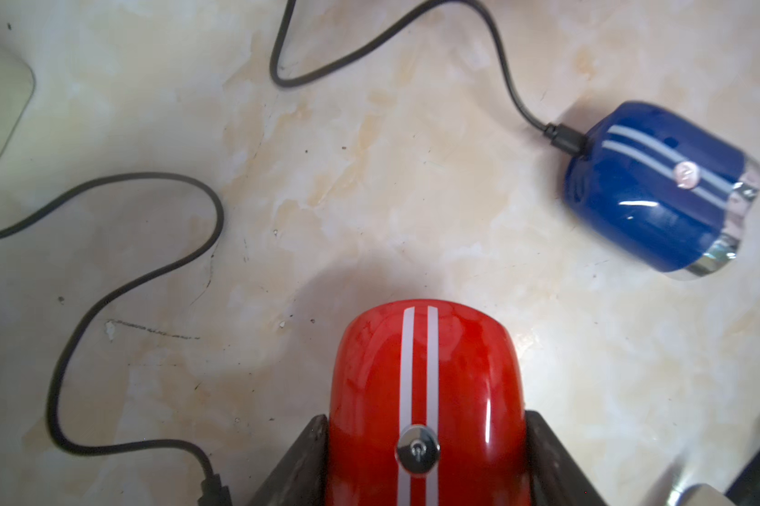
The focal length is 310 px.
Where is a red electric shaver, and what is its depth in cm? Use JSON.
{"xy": [423, 361], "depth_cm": 7.8}
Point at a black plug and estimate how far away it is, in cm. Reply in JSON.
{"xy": [211, 498], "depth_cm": 10.7}
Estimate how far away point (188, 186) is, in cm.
12.8
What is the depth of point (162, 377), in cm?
12.2
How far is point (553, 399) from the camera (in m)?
0.14
